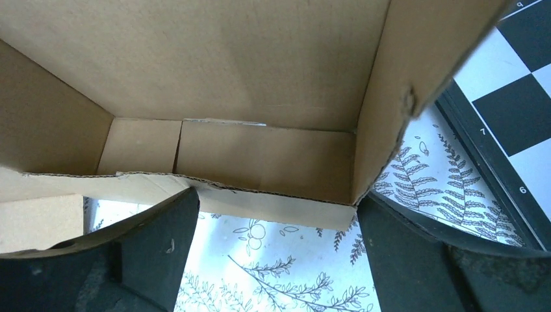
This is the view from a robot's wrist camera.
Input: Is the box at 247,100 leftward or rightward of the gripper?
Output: left
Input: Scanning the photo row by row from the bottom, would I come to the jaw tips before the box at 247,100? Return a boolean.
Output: true
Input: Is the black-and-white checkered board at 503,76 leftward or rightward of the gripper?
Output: right
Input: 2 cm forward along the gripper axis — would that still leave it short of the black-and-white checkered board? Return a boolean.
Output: true
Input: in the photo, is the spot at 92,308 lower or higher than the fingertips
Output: lower
